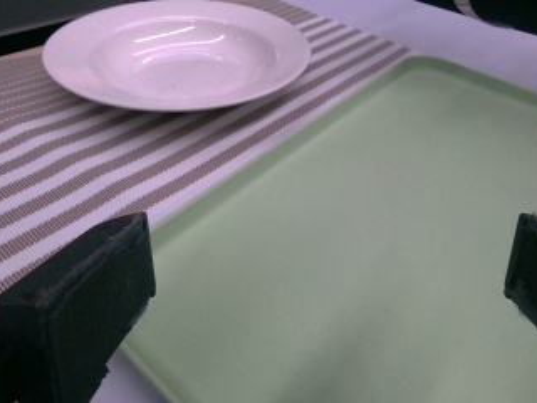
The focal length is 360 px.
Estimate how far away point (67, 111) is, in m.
0.286
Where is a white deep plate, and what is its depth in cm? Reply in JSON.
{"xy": [177, 52], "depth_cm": 35.2}
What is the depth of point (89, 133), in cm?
26.7
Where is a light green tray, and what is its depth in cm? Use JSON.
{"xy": [411, 234], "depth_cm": 21.6}
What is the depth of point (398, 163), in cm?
26.2
